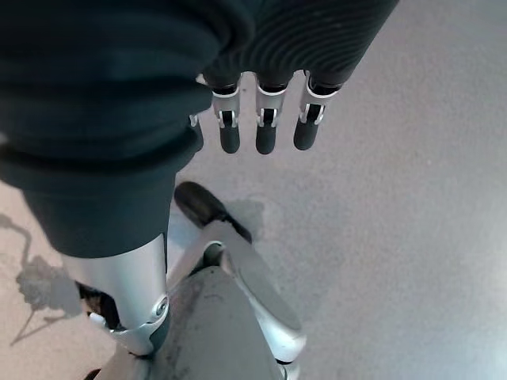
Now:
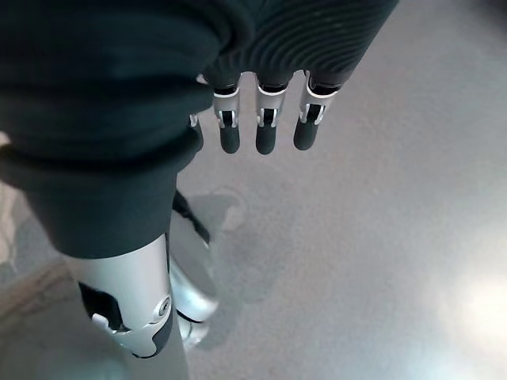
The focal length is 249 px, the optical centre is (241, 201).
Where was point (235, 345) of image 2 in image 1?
hidden
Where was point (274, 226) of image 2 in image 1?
[319, 217]
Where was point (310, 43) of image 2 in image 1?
on the gripper
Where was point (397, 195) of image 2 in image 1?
[455, 164]
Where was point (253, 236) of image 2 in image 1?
[298, 230]
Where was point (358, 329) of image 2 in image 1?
[432, 319]
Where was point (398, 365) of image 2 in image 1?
[484, 354]
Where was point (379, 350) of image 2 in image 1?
[461, 339]
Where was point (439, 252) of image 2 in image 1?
out of view
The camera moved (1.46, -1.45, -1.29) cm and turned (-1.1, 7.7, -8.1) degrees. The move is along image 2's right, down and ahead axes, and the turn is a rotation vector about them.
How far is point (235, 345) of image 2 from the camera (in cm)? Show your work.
Same point in image 1: hidden, so can't triangulate
Depth: about 53.5 cm
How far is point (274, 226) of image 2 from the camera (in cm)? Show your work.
Same point in image 1: (319, 217)
Lens distortion: small
With the camera's turn undone = (319, 217) rotated by (1.1, -7.7, 8.1) degrees = (281, 220)
Shift in x = 281 - 274 = 7 px, too small to triangulate
Depth: about 57.1 cm
